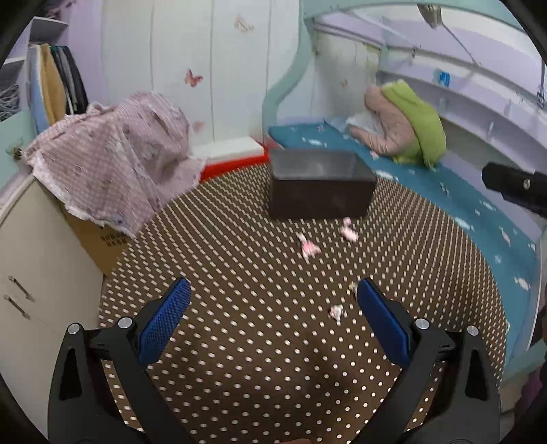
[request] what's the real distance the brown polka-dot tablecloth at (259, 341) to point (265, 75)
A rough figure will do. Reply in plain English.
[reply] The distance separating the brown polka-dot tablecloth at (259, 341) and point (265, 75) is roughly 1.57 metres.
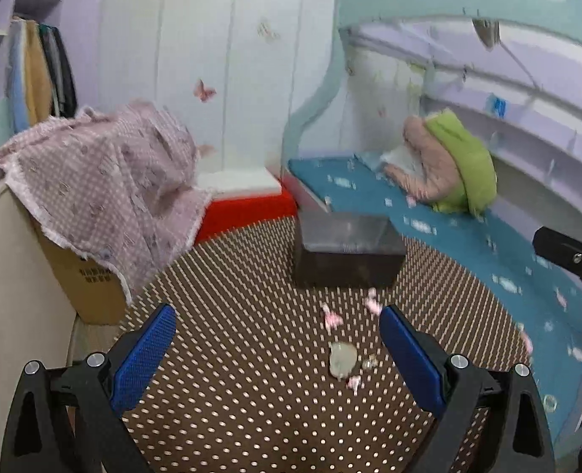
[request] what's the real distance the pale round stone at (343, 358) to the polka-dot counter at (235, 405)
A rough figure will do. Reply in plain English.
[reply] The distance separating the pale round stone at (343, 358) and the polka-dot counter at (235, 405) is roughly 0.12 metres.
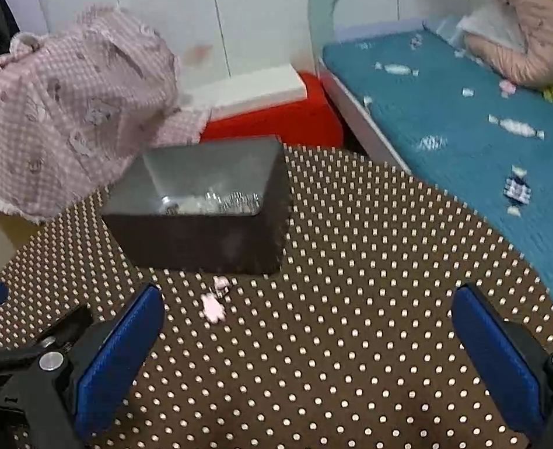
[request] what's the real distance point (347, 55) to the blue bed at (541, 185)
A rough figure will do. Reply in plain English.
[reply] The distance separating point (347, 55) and the blue bed at (541, 185) is roughly 0.95 metres.
